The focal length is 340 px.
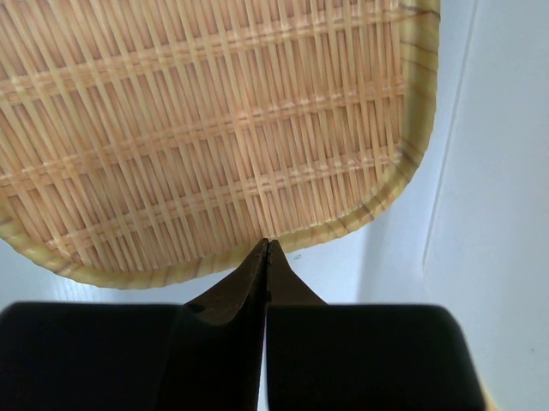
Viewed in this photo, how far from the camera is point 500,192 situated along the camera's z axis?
213 mm

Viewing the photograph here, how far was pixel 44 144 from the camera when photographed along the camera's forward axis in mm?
137

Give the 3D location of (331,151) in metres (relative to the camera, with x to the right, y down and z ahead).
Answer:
(0.024, -0.025, 0.165)

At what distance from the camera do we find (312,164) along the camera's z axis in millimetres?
166

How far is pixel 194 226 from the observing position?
0.166m

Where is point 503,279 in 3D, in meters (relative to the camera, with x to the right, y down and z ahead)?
(0.167, 0.058, 0.252)

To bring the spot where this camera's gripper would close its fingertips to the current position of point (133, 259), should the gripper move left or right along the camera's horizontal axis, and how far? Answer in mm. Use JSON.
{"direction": "left", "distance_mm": 67}

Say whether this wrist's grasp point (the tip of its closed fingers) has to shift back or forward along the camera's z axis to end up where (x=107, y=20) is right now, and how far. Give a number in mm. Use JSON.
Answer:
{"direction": "back", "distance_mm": 23}

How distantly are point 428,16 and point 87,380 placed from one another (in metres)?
0.175

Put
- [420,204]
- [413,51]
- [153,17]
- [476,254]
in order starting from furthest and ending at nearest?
[476,254] → [420,204] → [413,51] → [153,17]

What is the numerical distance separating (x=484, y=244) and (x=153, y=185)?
0.216m

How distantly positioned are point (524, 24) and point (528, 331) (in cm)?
20.9

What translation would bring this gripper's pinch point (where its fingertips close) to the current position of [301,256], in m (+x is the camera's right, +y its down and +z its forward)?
(0.017, 0.013, 0.052)

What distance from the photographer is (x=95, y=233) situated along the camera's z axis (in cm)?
15.5

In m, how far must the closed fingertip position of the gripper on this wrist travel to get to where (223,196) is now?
0.035

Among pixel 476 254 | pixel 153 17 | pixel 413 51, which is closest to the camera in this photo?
pixel 153 17

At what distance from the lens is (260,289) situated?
9.0 cm

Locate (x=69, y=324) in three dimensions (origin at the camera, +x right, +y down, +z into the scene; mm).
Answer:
(-21, 12, 33)

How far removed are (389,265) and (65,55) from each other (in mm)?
204

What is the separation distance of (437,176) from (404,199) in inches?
0.91

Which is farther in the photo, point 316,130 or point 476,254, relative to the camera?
point 476,254

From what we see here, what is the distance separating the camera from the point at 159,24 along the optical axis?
13.0 cm

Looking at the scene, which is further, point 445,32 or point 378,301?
point 378,301

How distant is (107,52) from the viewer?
130mm

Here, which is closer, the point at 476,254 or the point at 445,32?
the point at 445,32

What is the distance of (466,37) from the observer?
0.536ft

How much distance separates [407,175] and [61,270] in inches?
6.91
